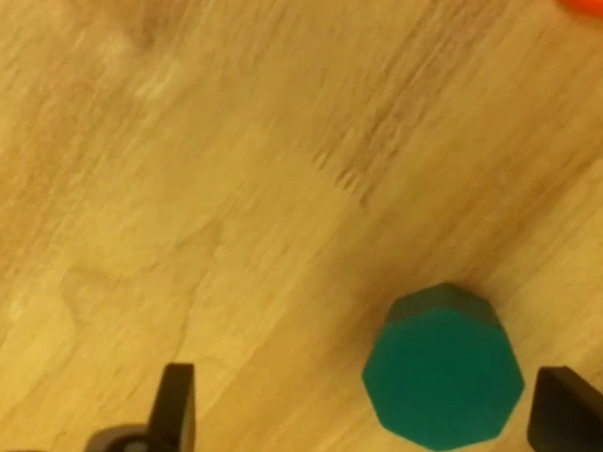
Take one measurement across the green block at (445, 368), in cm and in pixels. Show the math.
Real span ≈ 3.7 cm
Opposite edges: (369, 395), (511, 345)
Span in the image = √((511 − 369)² + (395 − 345)²) = 151 px
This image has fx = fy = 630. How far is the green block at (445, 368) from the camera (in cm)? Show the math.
Distance from the camera = focal length × real span ÷ span in the image = 630 × 3.7 ÷ 151 = 15.4 cm
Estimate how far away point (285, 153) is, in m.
0.200
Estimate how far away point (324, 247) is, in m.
0.202
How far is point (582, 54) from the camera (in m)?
0.173
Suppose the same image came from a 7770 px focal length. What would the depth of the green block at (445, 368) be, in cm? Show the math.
Distance from the camera = focal length × real span ÷ span in the image = 7770 × 3.7 ÷ 151 = 190.4 cm
